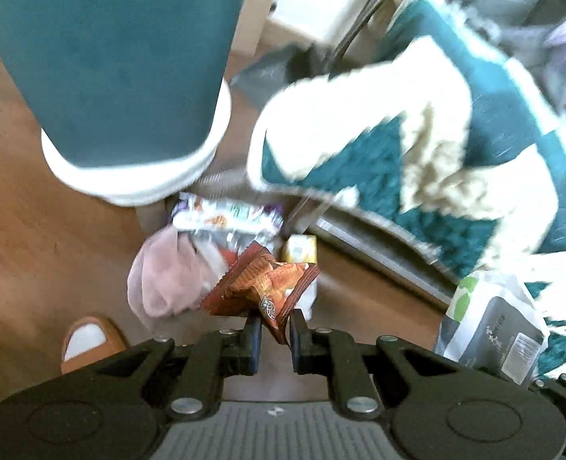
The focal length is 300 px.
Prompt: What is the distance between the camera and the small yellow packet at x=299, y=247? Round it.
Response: Roughly 47 centimeters.

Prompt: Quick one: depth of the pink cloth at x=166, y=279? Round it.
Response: Roughly 37 centimeters from the viewpoint.

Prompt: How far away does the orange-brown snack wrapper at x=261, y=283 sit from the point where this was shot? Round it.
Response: About 12 centimeters.

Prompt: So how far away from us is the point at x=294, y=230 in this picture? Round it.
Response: The point at x=294, y=230 sits about 47 centimeters away.

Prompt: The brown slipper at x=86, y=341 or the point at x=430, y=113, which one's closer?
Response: The point at x=430, y=113, by the look of it.

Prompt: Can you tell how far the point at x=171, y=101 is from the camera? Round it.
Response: Its depth is about 23 centimeters.

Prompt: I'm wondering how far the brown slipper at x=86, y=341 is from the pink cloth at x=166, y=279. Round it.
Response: Estimated: 16 centimeters.

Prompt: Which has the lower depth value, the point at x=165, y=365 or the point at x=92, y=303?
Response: The point at x=165, y=365 is nearer the lens.

